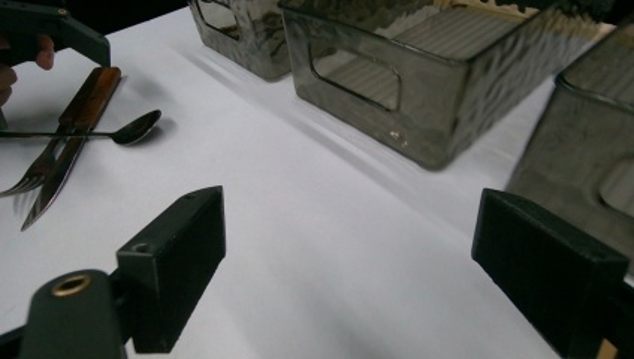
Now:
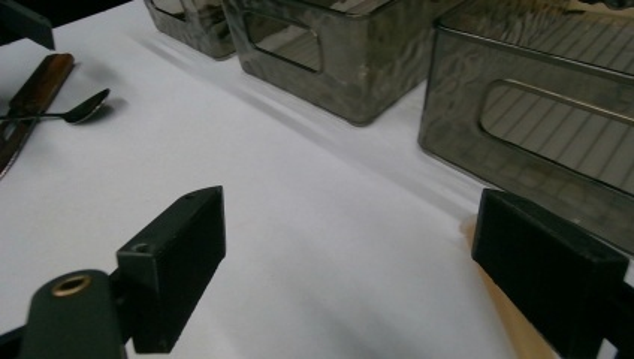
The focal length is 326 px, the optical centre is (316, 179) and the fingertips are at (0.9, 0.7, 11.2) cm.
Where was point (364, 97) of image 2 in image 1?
[443, 143]
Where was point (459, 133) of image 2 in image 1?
[568, 200]
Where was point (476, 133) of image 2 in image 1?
[592, 204]
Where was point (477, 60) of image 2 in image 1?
[606, 125]
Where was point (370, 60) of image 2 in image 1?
[458, 107]
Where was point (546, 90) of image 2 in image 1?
out of view
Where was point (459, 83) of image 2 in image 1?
[576, 145]
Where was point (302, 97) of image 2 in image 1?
[366, 133]
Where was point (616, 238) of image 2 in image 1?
out of view
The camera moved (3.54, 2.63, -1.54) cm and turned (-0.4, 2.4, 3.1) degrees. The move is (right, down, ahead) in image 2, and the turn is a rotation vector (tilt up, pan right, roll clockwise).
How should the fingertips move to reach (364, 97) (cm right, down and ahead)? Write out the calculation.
Same point in image 1: (443, 143)
Lens distortion: small
With the camera's turn undone = (443, 143) rotated by (0.4, -2.4, -3.1) degrees = (425, 135)
Shift in x = 425 − 364 = 61 px
Pixels from centre = 425 − 316 = 109 px
Depth = (focal length × move right − pixels from centre × move ahead) ÷ shift = (326 × 3.54 − 109 × (-1.54)) ÷ 61 = (1154.04 − (-167.86)) ÷ 61 = 1321.9 ÷ 61 = 21.7 cm
Right of the camera = (x − centre x) × depth ÷ focal length = (364 − 316) × 21.7 ÷ 326 = 3.2 cm
Down from the camera = (y − centre y) × depth ÷ focal length = (97 − 179) × 21.7 ÷ 326 = -5.5 cm
Offset = (right, down, depth) − fingertips = (3.2, -5.5, 21.7) − (0.9, 0.7, 11.2) = (2.3, -6.2, 10.5) cm
Would the fingertips close on that exact spot? no
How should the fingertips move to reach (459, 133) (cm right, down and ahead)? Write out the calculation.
Same point in image 1: (568, 200)
Lens distortion: small
With the camera's turn undone = (568, 200) rotated by (0.4, -2.4, -3.1) degrees = (547, 184)
Shift in x = 547 − 459 = 88 px
Pixels from centre = 547 − 316 = 231 px
Depth = (focal length × move right − pixels from centre × move ahead) ÷ shift = (326 × 3.54 − 231 × (-1.54)) ÷ 88 = (1154.04 − (-355.74)) ÷ 88 = 1509.78 ÷ 88 = 17.2 cm
Right of the camera = (x − centre x) × depth ÷ focal length = (459 − 316) × 17.2 ÷ 326 = 7.5 cm
Down from the camera = (y − centre y) × depth ÷ focal length = (133 − 179) × 17.2 ÷ 326 = -2.4 cm
Offset = (right, down, depth) − fingertips = (7.5, -2.4, 17.2) − (0.9, 0.7, 11.2) = (6.6, -3.1, 6.0) cm
Would the fingertips close on that exact spot? no
